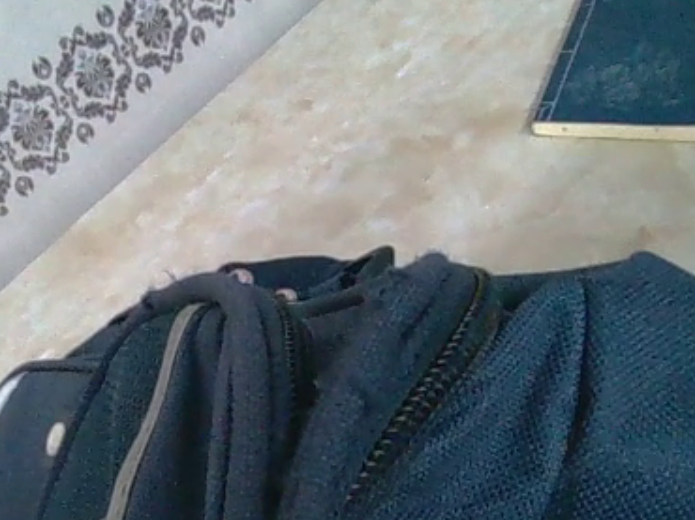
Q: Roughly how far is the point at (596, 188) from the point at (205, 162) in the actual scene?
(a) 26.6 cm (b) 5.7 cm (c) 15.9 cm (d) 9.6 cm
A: a
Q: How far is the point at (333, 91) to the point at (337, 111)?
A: 2.5 cm
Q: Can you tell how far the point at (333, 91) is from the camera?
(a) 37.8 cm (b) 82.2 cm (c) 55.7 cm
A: c
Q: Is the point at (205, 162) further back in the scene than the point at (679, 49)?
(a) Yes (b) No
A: a
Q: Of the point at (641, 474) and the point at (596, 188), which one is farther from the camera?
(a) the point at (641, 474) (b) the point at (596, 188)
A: b
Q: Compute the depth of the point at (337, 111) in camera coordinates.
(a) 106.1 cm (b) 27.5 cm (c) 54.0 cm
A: c
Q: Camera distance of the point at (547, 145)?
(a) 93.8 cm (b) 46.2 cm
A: b
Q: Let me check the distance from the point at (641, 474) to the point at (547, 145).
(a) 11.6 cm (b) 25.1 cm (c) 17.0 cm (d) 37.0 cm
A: d
